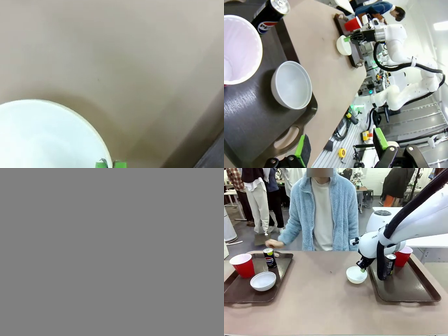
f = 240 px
> is pixel [205, 20] further away than 44 cm from cam
No
> what depth is pixel [138, 112] at
Use cm.
Around 19 cm
> Say the depth of the bowl at pixel [26, 157]. Use cm.
Around 17 cm
